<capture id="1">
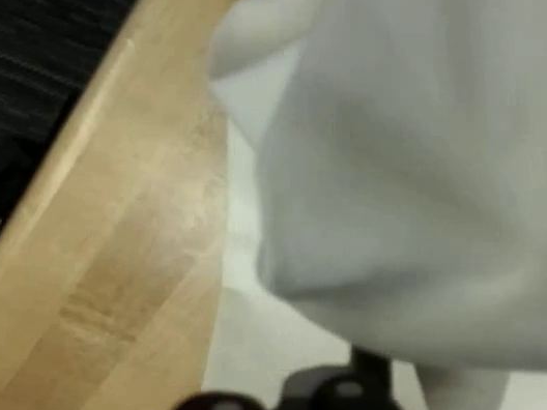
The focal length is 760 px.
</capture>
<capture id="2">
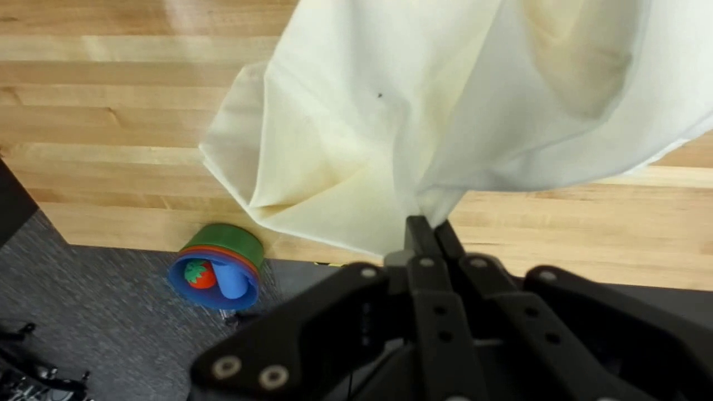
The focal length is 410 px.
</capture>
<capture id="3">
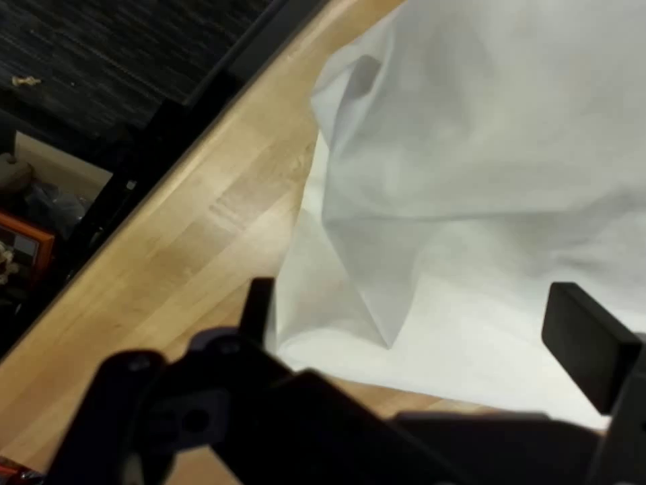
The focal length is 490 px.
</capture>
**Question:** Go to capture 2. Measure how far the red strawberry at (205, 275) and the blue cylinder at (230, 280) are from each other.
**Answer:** 1.4 inches

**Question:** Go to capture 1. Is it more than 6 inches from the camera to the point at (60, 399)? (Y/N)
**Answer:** Y

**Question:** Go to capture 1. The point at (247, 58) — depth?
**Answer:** 7.5 inches

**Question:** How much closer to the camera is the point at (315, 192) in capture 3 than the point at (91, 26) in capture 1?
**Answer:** 42.9 inches

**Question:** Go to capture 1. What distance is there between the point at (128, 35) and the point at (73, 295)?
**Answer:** 3.7 inches

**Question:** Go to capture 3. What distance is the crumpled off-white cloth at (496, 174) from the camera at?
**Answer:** 5.1 inches

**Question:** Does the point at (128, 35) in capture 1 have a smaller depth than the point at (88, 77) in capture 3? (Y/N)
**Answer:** Y

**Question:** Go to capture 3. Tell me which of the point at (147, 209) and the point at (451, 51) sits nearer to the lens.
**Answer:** the point at (451, 51)

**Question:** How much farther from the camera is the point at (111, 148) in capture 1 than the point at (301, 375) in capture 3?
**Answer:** 5.1 inches

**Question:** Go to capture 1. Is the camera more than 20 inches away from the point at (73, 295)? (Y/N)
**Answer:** N

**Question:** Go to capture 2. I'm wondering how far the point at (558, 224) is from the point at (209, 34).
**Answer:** 17.1 inches

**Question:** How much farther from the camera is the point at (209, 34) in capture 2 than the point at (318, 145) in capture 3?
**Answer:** 4.6 inches

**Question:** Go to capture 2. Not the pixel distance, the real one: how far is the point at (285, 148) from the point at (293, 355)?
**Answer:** 6.0 inches

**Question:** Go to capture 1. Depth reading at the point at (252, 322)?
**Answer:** 9.9 inches

